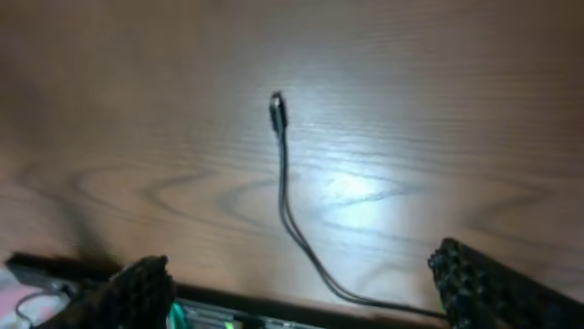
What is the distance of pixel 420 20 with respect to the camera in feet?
0.618

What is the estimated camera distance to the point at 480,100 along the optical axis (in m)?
0.203

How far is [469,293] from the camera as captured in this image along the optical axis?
2.78 inches

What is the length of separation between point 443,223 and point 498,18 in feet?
0.537

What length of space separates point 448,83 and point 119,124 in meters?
0.297

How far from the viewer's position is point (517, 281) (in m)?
0.066

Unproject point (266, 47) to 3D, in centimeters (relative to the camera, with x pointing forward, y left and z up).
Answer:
(22.2, 1.7, 8.7)

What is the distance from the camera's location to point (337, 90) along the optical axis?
0.738 ft

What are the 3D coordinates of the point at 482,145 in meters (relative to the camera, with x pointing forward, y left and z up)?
(0.218, -0.143, 0.013)

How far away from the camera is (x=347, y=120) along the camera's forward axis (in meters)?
0.235

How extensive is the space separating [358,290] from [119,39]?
34.4cm

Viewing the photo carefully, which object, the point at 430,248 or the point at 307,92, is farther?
the point at 430,248

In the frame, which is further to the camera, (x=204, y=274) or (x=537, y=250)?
(x=204, y=274)

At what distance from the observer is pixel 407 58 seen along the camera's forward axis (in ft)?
0.661

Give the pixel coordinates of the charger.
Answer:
(276, 109)

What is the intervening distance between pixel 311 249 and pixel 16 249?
0.533 meters

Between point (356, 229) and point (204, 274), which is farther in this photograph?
point (204, 274)

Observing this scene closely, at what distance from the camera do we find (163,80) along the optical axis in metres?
0.259
